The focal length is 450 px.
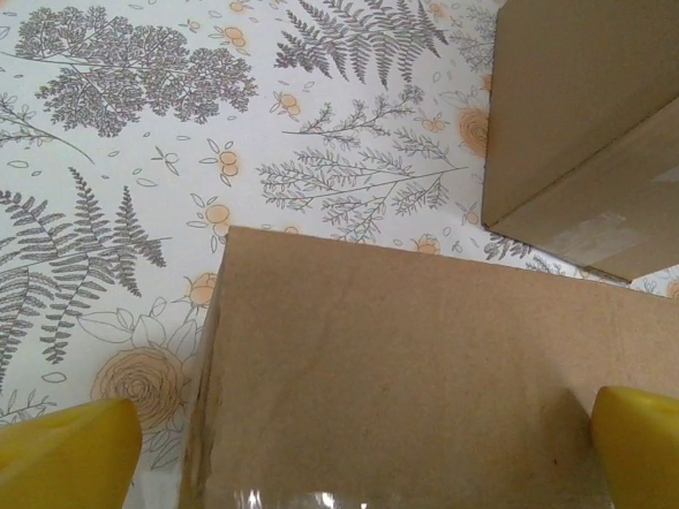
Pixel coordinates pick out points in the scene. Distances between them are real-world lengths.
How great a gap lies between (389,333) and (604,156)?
0.19m

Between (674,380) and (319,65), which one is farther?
(319,65)

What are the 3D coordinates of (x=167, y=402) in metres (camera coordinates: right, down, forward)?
(-0.082, 0.071, 0.217)

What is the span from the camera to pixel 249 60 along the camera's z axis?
29.9 cm

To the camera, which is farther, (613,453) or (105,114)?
(105,114)

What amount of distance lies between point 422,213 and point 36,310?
0.22m

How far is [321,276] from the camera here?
0.10 metres

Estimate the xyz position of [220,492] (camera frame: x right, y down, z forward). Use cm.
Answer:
(-2.0, 4.0, 7.5)

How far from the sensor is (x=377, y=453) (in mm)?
84

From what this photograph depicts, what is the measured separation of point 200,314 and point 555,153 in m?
0.21

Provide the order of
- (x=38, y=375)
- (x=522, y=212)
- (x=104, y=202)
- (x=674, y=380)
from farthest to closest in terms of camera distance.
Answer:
(x=522, y=212)
(x=104, y=202)
(x=38, y=375)
(x=674, y=380)

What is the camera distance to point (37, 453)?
2.80 inches

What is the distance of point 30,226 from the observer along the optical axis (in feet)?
0.73

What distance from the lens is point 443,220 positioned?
30.7cm

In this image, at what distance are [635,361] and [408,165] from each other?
22.6 cm

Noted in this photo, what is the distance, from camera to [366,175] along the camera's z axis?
298mm

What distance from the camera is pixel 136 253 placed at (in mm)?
235

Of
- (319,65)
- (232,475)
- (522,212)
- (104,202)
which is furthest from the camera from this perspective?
(319,65)

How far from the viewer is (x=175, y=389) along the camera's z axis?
22.0 centimetres

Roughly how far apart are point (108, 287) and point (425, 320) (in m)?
0.18

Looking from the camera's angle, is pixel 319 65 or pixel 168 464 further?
pixel 319 65

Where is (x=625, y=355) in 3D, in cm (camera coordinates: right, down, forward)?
(7.0, 2.5, 10.7)

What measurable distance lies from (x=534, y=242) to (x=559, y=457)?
9.67 inches
